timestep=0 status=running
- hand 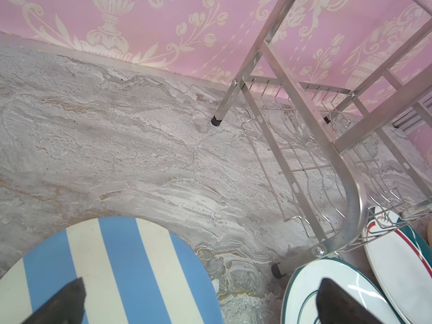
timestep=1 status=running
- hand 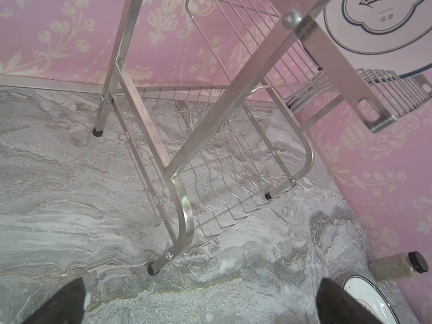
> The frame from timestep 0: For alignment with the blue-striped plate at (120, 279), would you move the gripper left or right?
Left.
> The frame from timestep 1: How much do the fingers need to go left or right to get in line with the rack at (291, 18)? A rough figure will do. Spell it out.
Right fifty-two millimetres.
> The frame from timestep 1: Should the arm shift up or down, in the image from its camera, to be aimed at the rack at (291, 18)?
Up.
